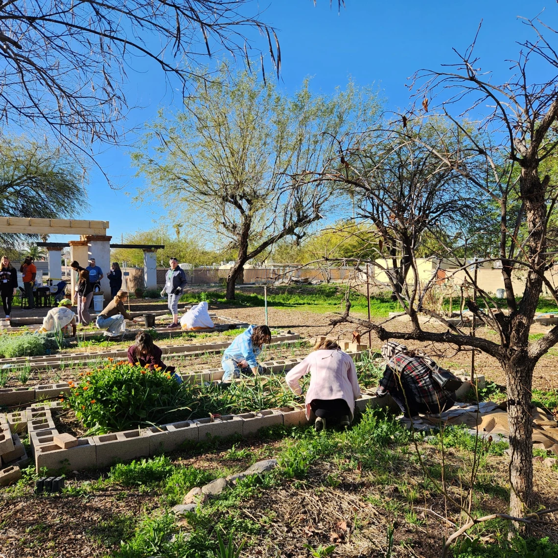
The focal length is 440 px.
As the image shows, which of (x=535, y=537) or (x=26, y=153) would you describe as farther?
(x=26, y=153)

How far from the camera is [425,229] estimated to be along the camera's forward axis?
351 centimetres

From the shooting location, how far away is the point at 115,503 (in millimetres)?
3129

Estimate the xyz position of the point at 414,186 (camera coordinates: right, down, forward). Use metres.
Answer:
(0.73, -0.50, 2.39)

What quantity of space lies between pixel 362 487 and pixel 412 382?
6.93 ft

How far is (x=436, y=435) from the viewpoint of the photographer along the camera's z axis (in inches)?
176

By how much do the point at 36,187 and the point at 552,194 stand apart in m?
22.2

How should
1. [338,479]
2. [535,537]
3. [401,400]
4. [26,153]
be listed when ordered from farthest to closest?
[26,153]
[401,400]
[338,479]
[535,537]

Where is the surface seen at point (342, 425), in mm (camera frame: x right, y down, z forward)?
(670, 1545, 4680)

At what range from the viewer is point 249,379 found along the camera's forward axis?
574 cm

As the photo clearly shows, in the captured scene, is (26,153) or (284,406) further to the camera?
(26,153)

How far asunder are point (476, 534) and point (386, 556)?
709 mm

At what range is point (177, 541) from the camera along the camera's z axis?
97.6 inches

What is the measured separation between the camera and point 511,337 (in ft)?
8.68

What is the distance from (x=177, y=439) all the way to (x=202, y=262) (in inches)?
716

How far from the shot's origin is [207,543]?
2477 millimetres

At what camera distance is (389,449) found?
3996 millimetres

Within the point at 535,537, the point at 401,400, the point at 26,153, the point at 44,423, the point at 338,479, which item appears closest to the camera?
the point at 535,537

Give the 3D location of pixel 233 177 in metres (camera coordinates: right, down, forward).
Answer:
(-1.89, -4.19, 18.25)

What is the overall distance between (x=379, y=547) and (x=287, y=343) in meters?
6.65

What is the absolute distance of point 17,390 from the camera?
5.46 meters

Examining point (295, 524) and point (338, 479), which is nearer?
point (295, 524)

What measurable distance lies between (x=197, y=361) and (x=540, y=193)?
6.24 m
